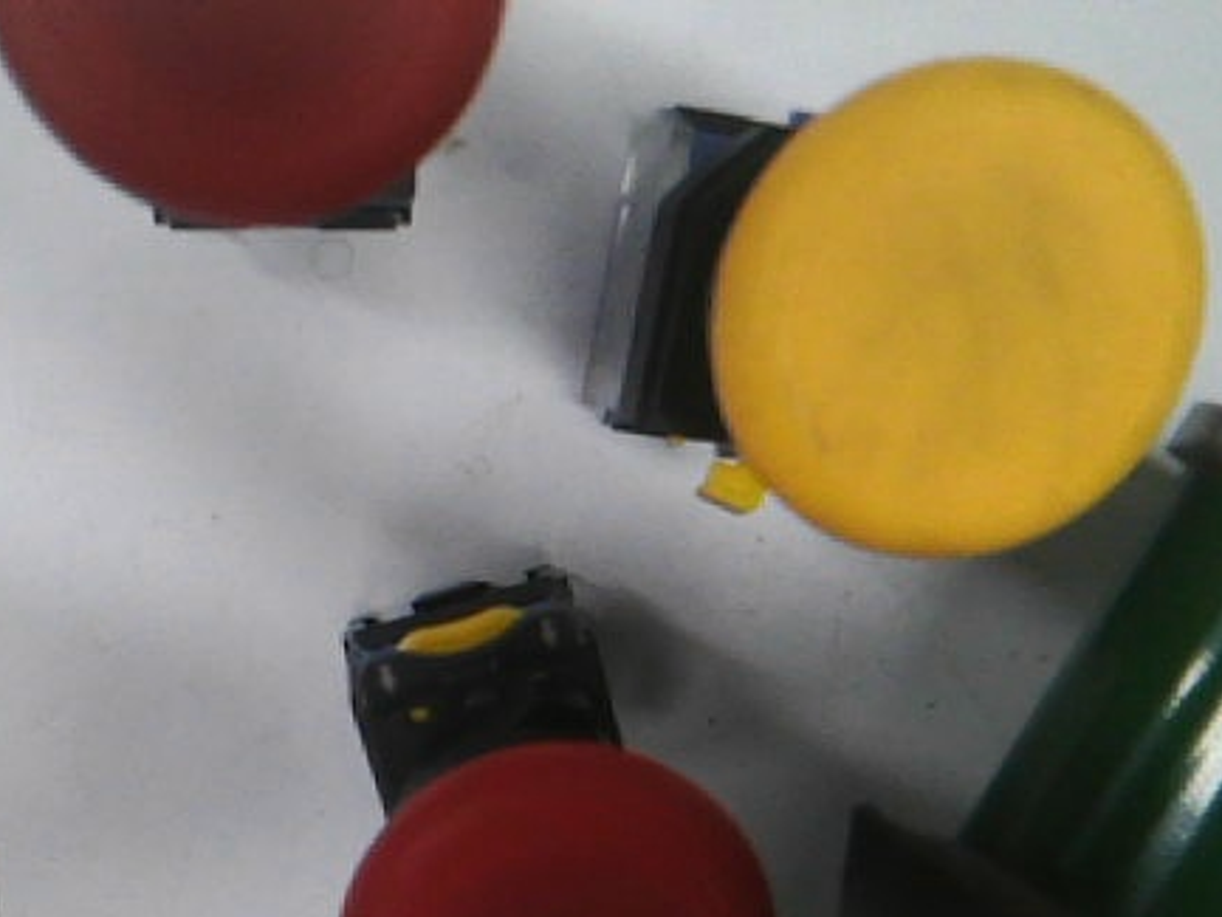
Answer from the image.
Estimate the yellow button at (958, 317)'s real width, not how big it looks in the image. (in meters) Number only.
0.038
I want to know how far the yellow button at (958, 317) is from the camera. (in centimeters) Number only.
10.8
